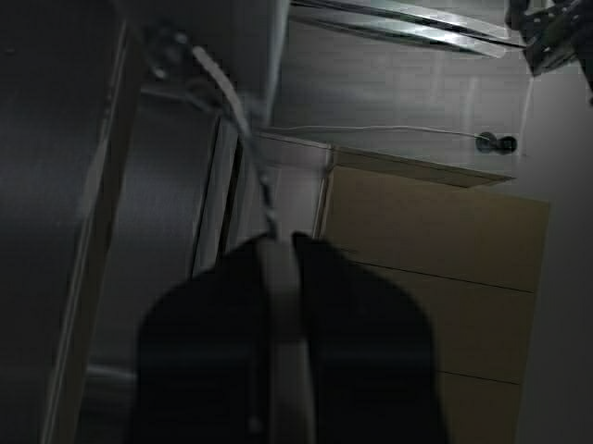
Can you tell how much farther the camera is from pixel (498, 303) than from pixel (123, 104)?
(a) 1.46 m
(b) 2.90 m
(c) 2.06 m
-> (c)
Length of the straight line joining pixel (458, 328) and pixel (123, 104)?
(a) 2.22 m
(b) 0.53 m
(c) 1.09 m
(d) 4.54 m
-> (a)
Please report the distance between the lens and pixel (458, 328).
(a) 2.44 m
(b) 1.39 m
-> (a)
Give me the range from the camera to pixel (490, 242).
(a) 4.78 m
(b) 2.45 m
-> (b)
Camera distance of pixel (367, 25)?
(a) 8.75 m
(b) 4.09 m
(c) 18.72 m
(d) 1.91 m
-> (d)
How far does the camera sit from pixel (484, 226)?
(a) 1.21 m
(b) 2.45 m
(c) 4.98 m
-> (b)
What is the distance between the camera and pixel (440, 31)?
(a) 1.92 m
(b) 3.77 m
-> (a)
